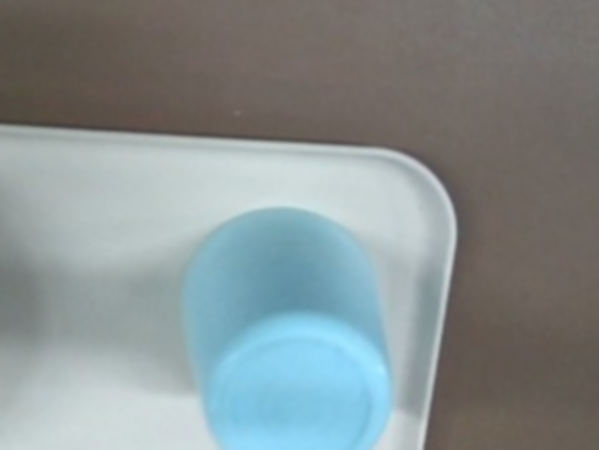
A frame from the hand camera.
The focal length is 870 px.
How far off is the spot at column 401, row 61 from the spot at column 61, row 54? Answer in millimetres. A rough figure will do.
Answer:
about 121 millimeters
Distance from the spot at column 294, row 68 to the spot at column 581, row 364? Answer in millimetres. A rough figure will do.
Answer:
about 168 millimeters
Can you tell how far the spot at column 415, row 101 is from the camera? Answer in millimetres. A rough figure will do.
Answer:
about 318 millimeters
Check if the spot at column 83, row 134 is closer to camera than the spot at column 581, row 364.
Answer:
yes
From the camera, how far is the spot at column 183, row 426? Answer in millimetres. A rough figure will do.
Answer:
about 344 millimeters
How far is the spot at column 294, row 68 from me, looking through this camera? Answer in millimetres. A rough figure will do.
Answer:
about 309 millimeters
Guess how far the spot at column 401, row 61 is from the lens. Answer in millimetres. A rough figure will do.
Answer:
about 313 millimeters
